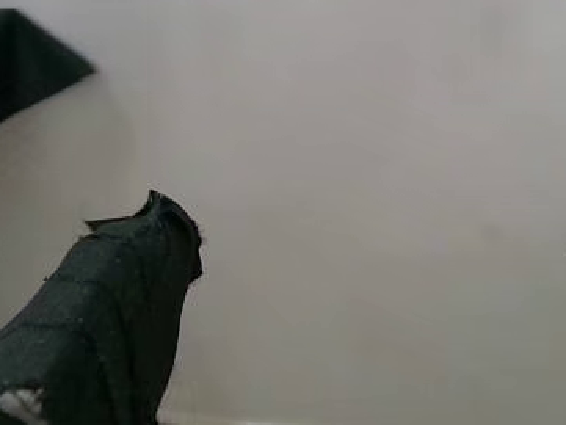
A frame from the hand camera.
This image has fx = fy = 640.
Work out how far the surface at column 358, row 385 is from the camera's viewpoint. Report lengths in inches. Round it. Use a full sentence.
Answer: The surface at column 358, row 385 lies at roughly 34 inches from the camera.
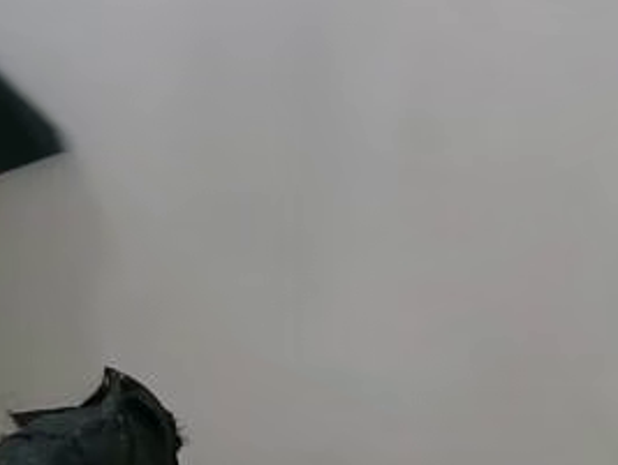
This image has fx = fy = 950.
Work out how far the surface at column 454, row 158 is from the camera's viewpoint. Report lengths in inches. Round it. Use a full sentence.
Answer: The surface at column 454, row 158 lies at roughly 23 inches from the camera.
